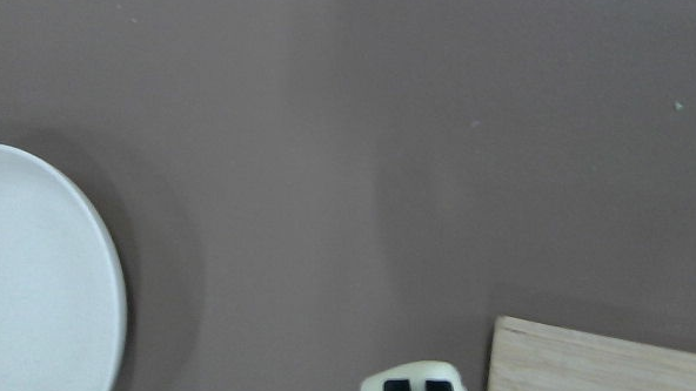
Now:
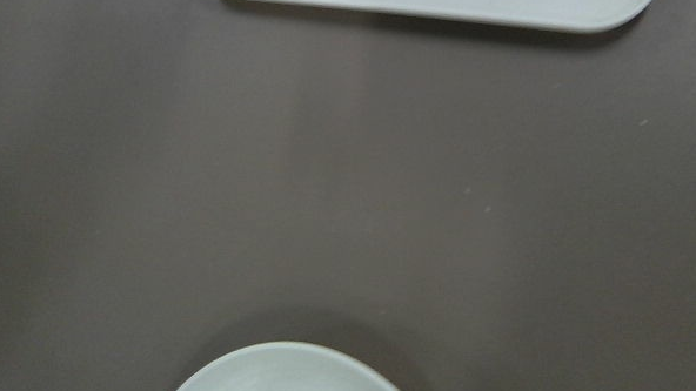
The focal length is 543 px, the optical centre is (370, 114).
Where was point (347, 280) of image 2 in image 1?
[35, 97]
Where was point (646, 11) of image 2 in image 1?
out of view
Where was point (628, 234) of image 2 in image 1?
[230, 26]
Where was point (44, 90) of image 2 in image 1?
out of view
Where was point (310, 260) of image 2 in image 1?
[7, 86]
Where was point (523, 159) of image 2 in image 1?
out of view
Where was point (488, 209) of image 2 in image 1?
[133, 22]
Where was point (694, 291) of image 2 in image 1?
[273, 63]
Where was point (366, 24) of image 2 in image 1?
out of view
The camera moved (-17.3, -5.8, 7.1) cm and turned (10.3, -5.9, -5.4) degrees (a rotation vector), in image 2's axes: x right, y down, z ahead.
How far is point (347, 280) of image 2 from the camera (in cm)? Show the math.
In image 1: (35, 97)
Lens distortion: small
Corrected for the turn = (35, 97) rotated by (-10.3, 5.9, 5.4) degrees = (105, 166)
Parallax in x = 105 − 347 = -242 px
Pixels from centre = 105 − 370 = -265 px
Depth = (focal length × move right − pixels from centre × move ahead) ÷ parallax = (543 × (-17.3) − (-265) × 7.1) ÷ (-242) = (-9393.9 − (-1881.5)) ÷ (-242) = -7512.4 ÷ (-242) = 31.0 cm
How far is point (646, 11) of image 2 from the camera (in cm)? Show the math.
In image 1: out of view, so can't triangulate
Depth ≈ 28.8 cm
